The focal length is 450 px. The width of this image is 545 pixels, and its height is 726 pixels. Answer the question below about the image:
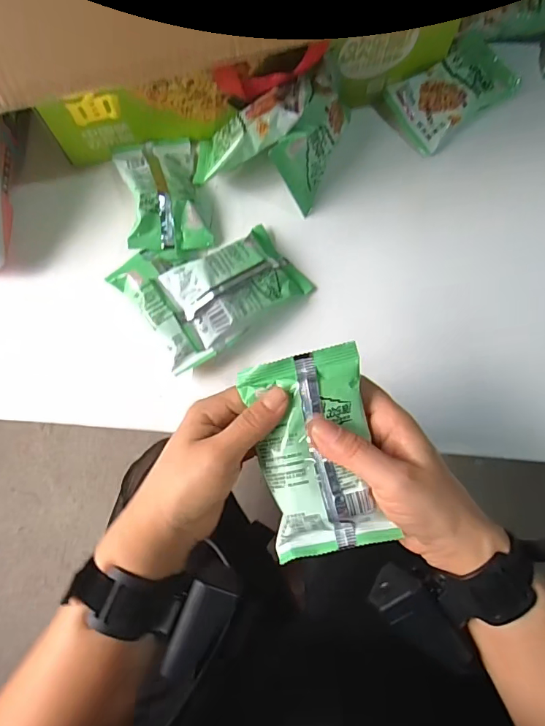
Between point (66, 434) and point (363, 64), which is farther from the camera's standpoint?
point (66, 434)

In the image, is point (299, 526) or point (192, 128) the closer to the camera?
point (299, 526)

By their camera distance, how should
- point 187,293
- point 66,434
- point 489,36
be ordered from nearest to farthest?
point 187,293
point 489,36
point 66,434

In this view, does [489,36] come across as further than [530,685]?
Yes

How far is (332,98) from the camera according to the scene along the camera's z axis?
0.435 metres

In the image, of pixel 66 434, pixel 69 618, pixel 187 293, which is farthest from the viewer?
pixel 66 434

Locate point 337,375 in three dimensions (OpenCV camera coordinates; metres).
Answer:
(0.042, 0.008, 0.293)

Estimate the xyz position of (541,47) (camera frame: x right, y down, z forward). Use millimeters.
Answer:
(309, -363, 517)

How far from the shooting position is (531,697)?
0.905ft

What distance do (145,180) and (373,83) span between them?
0.263m

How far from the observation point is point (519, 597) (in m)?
0.263

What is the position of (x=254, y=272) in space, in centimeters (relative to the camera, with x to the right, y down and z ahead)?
(-1.7, -8.4, 41.8)

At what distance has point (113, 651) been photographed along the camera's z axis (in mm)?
265

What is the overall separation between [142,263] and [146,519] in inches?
10.09

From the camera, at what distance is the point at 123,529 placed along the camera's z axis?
0.902 feet

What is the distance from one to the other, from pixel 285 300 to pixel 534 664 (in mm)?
322

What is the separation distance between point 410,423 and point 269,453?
0.092 meters

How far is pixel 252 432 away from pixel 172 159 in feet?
1.100

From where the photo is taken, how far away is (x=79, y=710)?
254 mm

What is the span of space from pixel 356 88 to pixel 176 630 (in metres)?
0.520

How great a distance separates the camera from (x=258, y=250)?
432 millimetres

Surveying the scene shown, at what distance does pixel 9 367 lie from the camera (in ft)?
2.069

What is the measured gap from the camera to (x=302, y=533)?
0.288 metres
